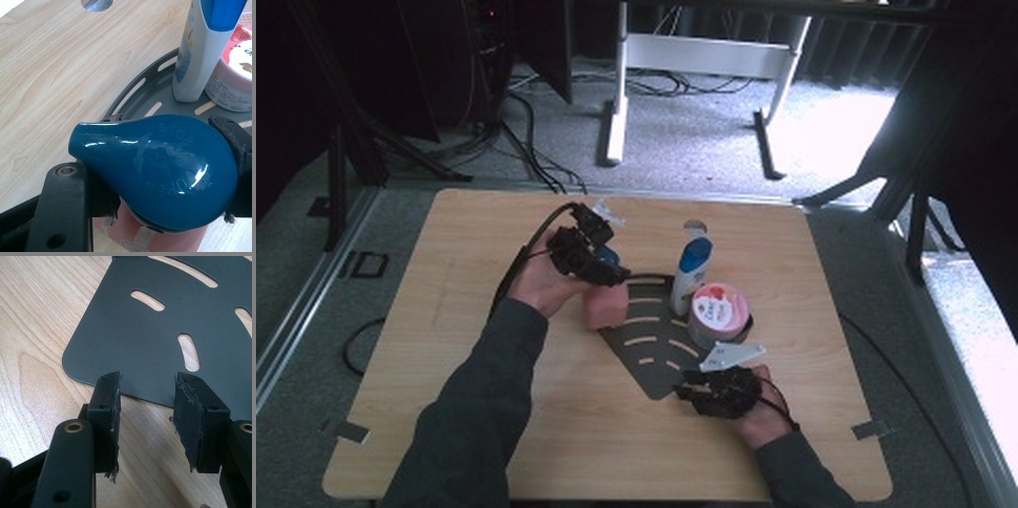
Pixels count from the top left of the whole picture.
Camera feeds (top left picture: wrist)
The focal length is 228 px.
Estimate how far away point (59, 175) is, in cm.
7.3
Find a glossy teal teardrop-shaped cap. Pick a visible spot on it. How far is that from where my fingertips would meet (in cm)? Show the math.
Where the fingertips would meet: pixel (165, 139), depth ≈ 11.2 cm
Glossy teal teardrop-shaped cap: pixel (157, 170), depth ≈ 7.3 cm
Ahead = object depth - fingertip depth = 7.3 - 11.2 = -3.9 cm
Right of the fingertips ≈ -0.6 cm
Down from the fingertips ≈ 0.8 cm
Total distance = sqrt(ahead^2 + right^2 + down^2) = sqrt((-3.9)^2 + (-0.6)^2 + 0.8^2) = 4.0 cm
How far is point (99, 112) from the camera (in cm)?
28.4
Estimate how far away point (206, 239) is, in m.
0.236
